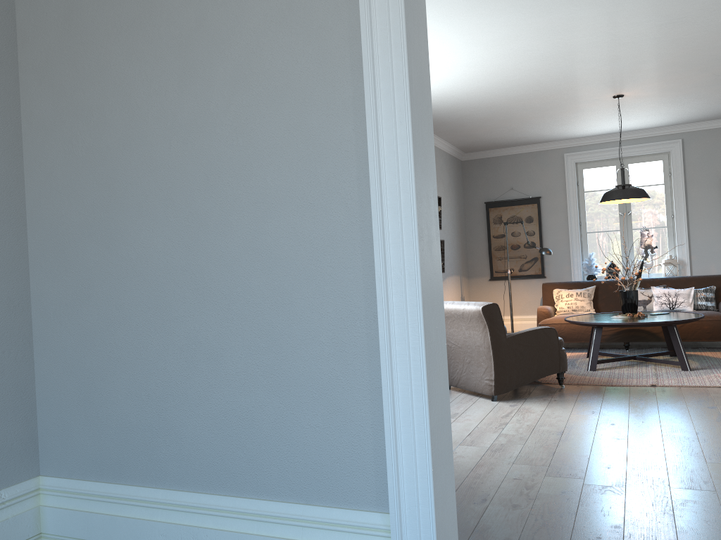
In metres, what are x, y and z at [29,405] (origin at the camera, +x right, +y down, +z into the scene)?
(-1.32, 0.56, 2.49)

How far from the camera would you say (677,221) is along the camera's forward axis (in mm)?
8008

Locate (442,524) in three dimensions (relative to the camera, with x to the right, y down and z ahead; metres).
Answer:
(0.25, 0.79, 1.90)

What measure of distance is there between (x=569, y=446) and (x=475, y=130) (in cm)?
473

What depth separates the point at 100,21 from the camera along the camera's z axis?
92.8 inches

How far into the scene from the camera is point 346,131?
1.95 m

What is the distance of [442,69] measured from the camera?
518cm

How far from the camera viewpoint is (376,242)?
1870 millimetres

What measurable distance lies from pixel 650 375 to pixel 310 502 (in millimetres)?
4558

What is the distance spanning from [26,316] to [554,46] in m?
4.09

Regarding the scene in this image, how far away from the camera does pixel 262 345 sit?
2.08m

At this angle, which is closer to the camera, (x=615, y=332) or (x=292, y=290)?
(x=292, y=290)

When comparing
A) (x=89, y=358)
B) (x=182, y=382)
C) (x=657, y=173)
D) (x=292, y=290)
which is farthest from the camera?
(x=657, y=173)

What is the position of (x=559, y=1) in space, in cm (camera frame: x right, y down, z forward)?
(126, -168, 395)

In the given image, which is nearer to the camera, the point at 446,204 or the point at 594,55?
the point at 594,55

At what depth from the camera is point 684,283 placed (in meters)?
7.45

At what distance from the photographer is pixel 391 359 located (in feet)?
6.13

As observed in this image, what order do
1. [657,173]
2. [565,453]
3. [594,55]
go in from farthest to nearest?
[657,173] > [594,55] > [565,453]

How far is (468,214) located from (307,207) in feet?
24.1

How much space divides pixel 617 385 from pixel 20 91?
484 cm

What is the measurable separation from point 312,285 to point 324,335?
17cm

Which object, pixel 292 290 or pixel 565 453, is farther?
pixel 565 453

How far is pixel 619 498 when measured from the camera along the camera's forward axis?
2.83m
